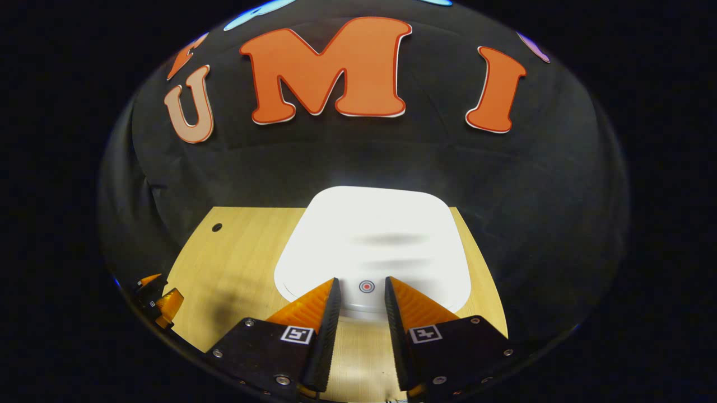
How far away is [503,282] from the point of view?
1.912 ft

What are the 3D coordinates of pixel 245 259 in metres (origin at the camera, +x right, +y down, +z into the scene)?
(-0.330, 0.174, 0.428)

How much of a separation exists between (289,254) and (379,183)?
0.36 metres

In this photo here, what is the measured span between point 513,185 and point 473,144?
276mm

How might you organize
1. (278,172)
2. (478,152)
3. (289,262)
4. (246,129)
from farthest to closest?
1. (278,172)
2. (478,152)
3. (246,129)
4. (289,262)

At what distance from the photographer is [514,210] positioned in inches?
19.75

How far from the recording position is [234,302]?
31.4 centimetres

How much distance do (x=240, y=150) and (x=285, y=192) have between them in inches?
8.22

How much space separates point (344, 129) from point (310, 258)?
1.011ft

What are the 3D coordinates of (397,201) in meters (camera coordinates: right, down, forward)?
(0.056, -0.009, 0.266)

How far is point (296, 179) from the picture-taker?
19.09 inches

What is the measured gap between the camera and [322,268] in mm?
180

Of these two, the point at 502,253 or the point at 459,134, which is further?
the point at 502,253

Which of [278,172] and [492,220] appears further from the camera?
[492,220]

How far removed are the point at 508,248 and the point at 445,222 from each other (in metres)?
0.65

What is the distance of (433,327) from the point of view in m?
0.06

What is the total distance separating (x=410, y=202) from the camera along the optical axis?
0.859ft

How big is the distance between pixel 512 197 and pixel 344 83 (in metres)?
0.66

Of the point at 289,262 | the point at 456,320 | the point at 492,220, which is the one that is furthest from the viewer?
the point at 492,220

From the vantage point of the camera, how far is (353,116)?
1.087 feet

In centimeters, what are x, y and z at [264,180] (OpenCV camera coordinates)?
(-28.7, -9.0, 48.9)

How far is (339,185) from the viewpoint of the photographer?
0.50 meters
